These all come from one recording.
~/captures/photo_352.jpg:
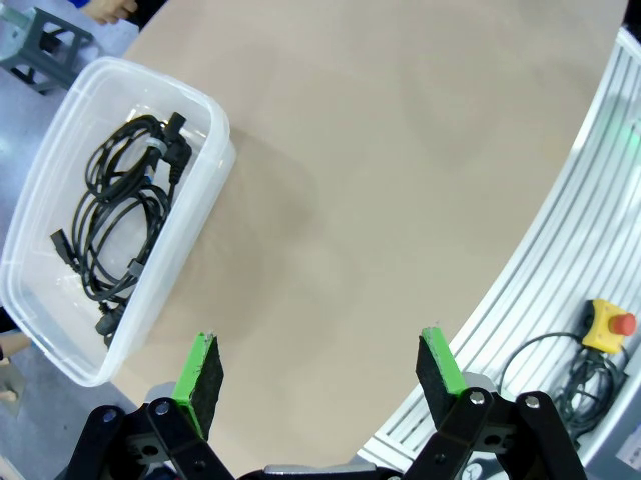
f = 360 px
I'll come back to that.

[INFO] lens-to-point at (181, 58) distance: 42.7 cm
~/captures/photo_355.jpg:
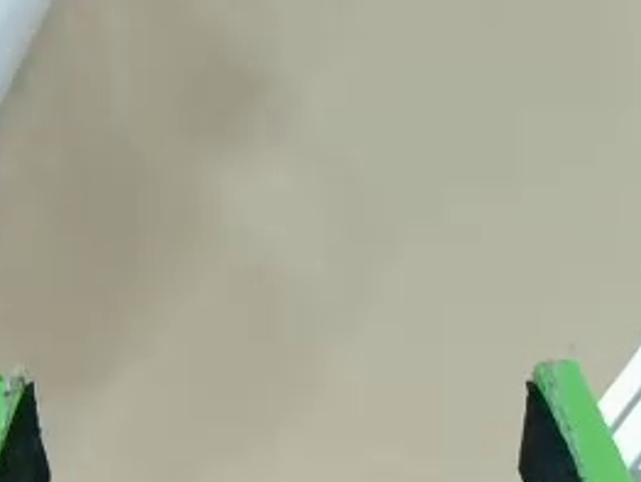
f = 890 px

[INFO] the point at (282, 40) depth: 40.3 cm
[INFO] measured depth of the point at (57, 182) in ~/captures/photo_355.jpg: 41.1 cm
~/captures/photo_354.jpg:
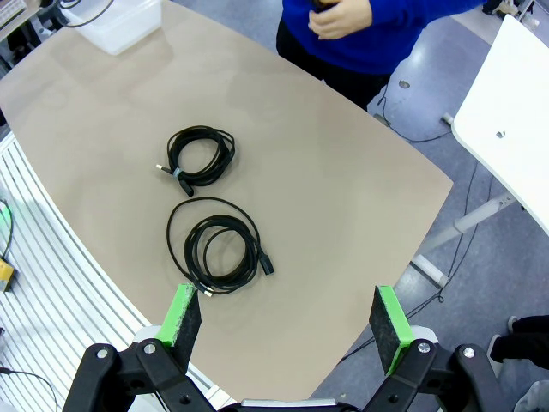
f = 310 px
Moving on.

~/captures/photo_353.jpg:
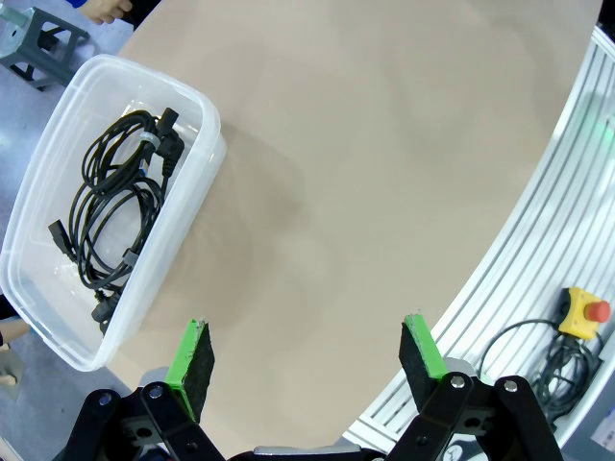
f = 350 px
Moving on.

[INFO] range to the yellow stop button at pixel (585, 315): 44.9 cm
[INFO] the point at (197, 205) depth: 40.5 cm
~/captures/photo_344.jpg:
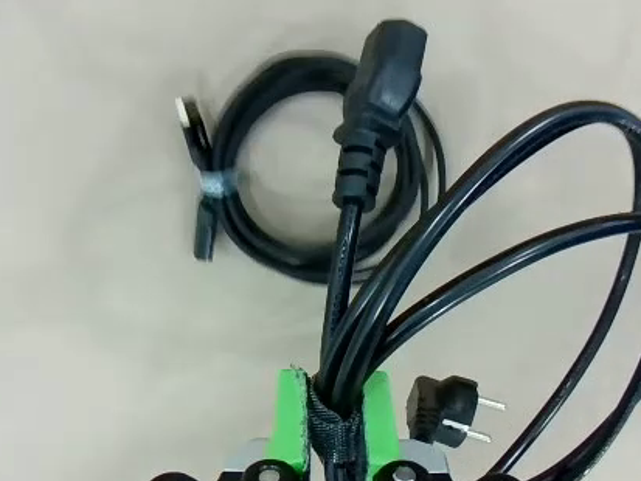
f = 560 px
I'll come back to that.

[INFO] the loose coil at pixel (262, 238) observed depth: 30.7 cm
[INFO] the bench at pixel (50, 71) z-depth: 28.0 cm
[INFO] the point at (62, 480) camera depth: 39.5 cm
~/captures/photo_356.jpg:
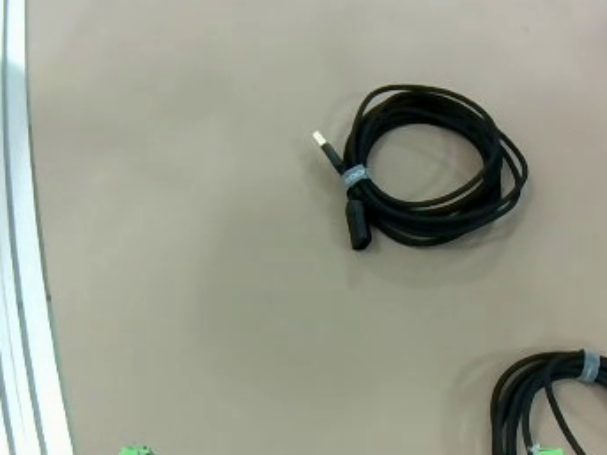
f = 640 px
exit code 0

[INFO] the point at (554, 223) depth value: 44.0 cm
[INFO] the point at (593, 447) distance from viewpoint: 36.8 cm
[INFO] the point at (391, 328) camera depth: 40.5 cm
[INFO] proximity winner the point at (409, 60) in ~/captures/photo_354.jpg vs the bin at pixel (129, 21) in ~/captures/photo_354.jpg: the bin at pixel (129, 21) in ~/captures/photo_354.jpg
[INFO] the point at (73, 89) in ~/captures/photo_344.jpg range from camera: 28.4 cm
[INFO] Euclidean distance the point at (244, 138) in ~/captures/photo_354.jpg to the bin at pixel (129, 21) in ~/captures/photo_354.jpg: 44.3 cm
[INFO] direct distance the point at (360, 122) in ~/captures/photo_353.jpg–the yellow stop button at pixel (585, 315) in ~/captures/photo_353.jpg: 49.8 cm
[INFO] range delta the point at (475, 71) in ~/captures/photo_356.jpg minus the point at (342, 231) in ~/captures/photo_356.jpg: 6.6 cm
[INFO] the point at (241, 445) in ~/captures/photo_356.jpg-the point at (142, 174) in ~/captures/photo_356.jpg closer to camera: the point at (241, 445) in ~/captures/photo_356.jpg
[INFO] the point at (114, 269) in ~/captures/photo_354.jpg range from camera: 49.2 cm
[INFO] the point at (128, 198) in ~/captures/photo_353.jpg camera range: 40.4 cm
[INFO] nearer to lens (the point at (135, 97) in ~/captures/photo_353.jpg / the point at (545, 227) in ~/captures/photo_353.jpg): the point at (135, 97) in ~/captures/photo_353.jpg
